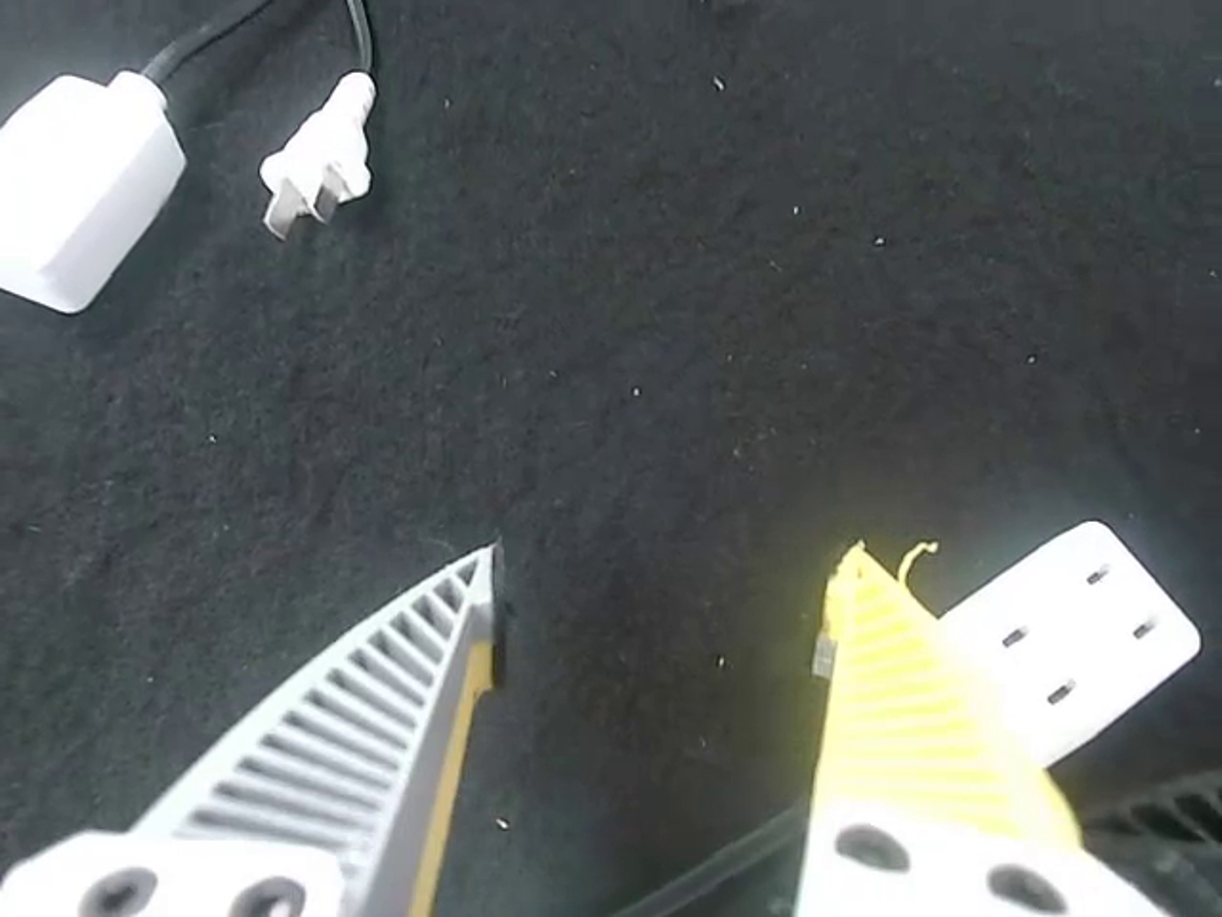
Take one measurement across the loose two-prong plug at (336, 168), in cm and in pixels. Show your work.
Physical span: about 2.2 cm
Opposite edges: (296, 130), (363, 194)
Span in the image = sqrt((363 - 296)^2 + (194 - 130)^2) = 93 px
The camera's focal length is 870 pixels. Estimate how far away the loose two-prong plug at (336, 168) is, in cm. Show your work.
Depth = focal length * physical span / span in the image = 870 * 2.2 / 93 = 20.6 cm
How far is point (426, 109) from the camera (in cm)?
23.2
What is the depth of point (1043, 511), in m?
0.192
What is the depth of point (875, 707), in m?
0.087
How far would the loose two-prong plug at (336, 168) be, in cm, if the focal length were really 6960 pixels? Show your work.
Depth = focal length * physical span / span in the image = 6960 * 2.2 / 93 = 164.6 cm
